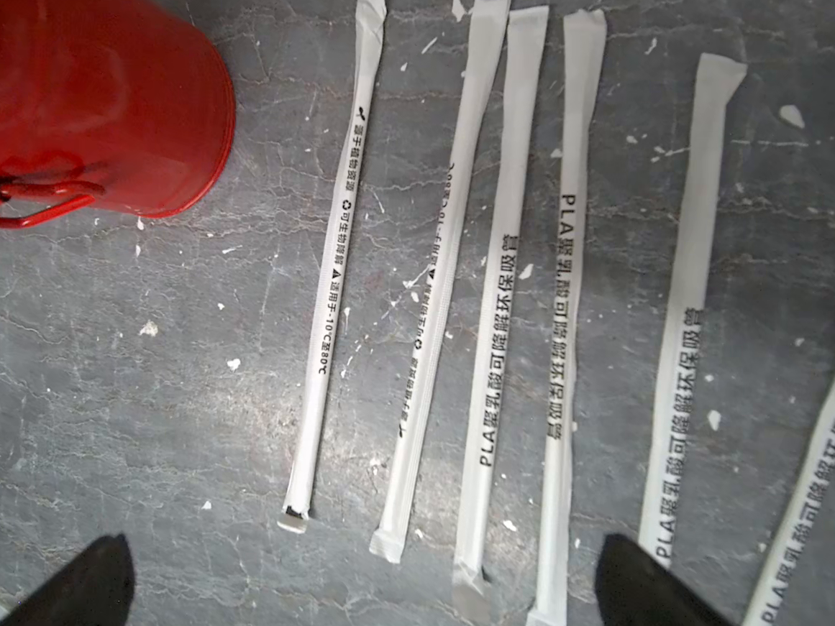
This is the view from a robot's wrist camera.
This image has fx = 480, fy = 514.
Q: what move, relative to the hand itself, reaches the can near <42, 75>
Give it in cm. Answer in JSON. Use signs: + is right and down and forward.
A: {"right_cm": -9.7, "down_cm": -7.5, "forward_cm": 8.7}
